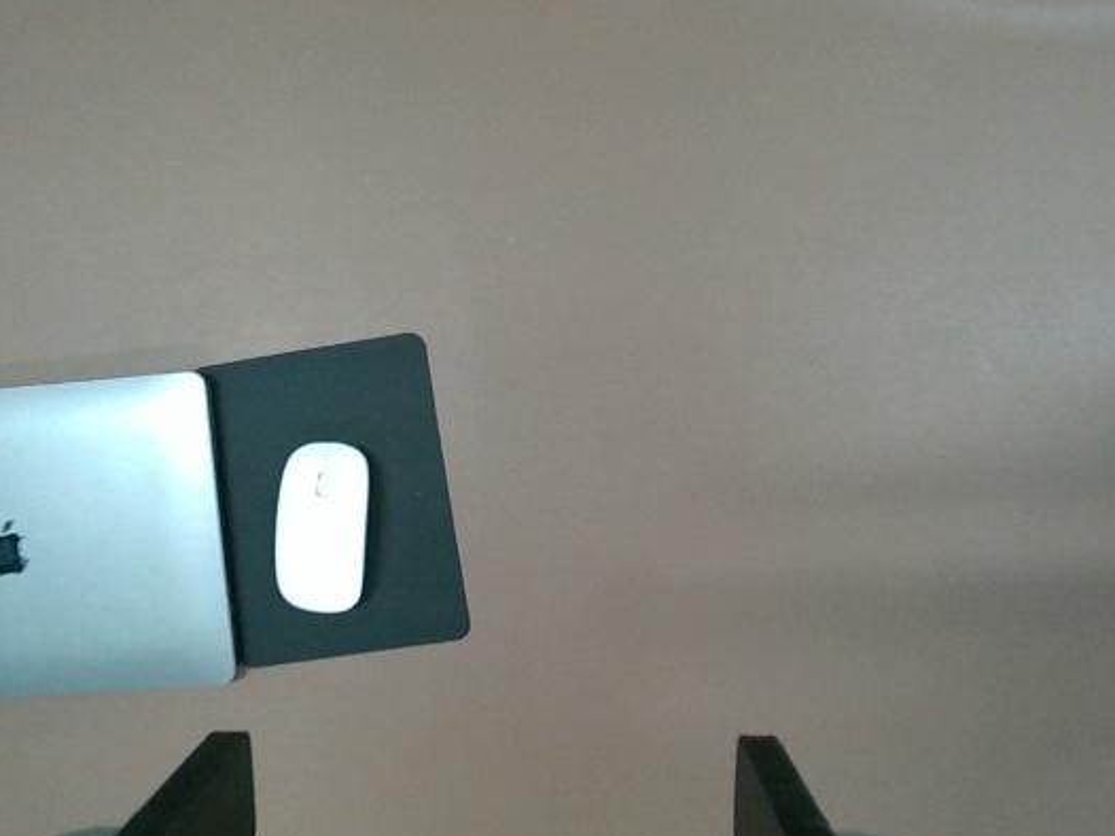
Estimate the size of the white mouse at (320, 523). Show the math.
Physical span ≈ 11.3 cm
Edge pixels: (316, 612), (325, 442)
Apparent span = √((325 − 316)² + (612 − 442)²) = 170 px
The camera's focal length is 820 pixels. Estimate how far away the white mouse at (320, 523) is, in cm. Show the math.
Distance = focal length × physical span / apparent span = 820 × 11.3 / 170 = 54.5 cm
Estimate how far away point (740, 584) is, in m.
0.548
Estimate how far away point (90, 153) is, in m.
0.549
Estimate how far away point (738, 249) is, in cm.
53.6
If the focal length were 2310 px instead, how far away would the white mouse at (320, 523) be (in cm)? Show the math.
Distance = focal length × physical span / apparent span = 2310 × 11.3 / 170 = 153.5 cm
